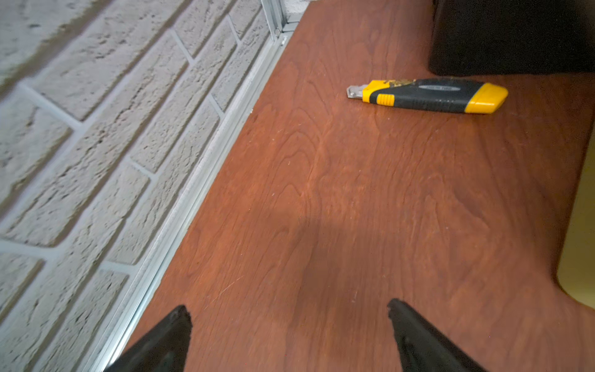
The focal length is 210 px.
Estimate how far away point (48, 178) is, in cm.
19.5
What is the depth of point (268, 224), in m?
0.23
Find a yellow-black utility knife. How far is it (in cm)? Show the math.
Pixel: (428, 95)
Edges: (426, 110), (428, 78)
Size in pixels = sqrt((428 - 426)**2 + (110 - 78)**2) = 32 px
Actual size ~ 3.4 cm
Depth = focal length * actual size / size in pixels = 210 * 3.4 / 32 = 22.3 cm
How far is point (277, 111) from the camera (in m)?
0.30
